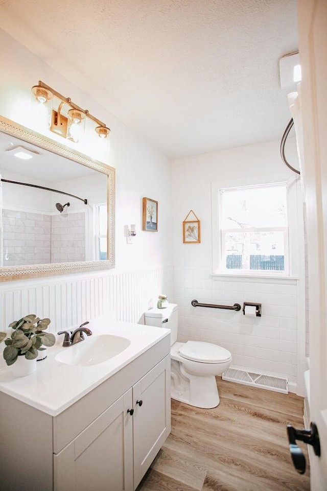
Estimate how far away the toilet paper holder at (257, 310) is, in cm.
241.6
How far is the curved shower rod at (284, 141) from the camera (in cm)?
148.3
